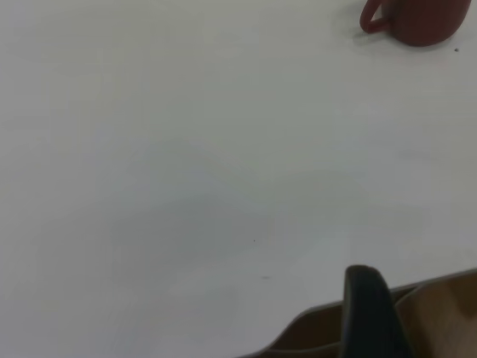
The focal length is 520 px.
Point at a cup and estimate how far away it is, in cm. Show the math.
Position in the image: (424, 4)
Endpoints: (364, 9), (468, 9)
Size in pixels = 468 − 364 = 104 px
Real size ≈ 10.9 cm
Distance = focal length × real size / size in pixels = 520 × 10.9 / 104 = 54.5 cm
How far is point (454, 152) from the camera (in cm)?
52.8
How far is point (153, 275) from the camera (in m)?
0.458
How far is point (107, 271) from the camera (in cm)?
45.9
